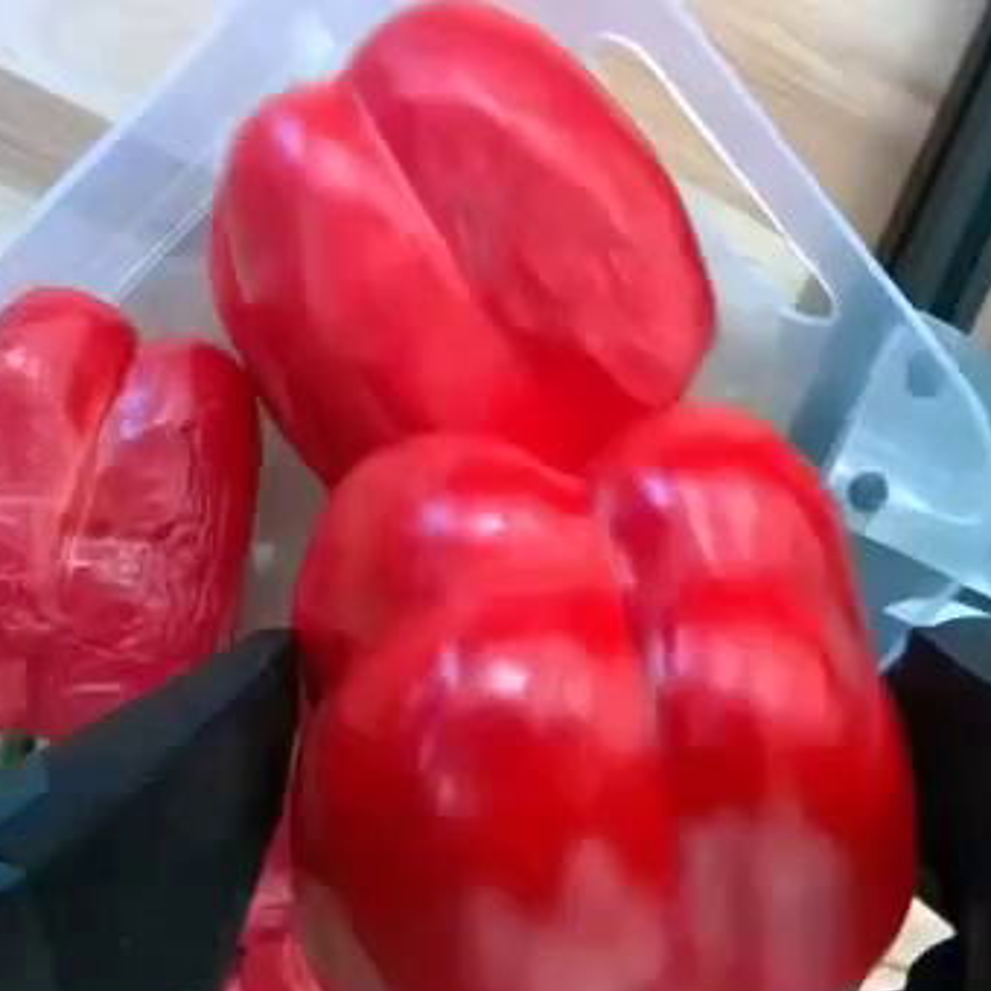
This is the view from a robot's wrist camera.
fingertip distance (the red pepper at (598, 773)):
1.2 inches.
